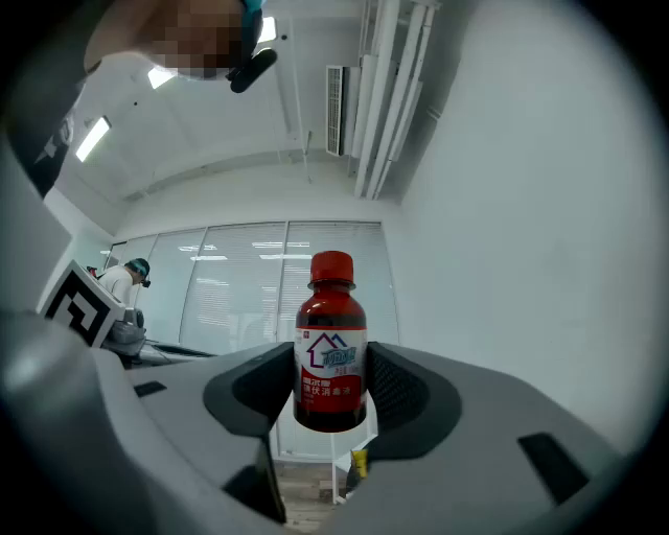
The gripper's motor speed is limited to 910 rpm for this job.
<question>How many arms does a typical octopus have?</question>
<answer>A typical octopus has eight arms.</answer>
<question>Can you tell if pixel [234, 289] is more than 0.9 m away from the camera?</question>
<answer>Yes</answer>
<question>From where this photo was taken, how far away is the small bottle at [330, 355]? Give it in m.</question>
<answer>0.09 m</answer>
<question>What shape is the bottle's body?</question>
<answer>Cylindrical</answer>
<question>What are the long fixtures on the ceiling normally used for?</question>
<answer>Lighting the room</answer>
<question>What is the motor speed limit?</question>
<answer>The motor speed limit is 910 rpm.</answer>
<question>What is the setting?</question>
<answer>It is an indoor room with white walls and a row of large glass panels with blinds.</answer>
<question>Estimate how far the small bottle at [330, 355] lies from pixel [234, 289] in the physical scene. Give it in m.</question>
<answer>1.68 m</answer>
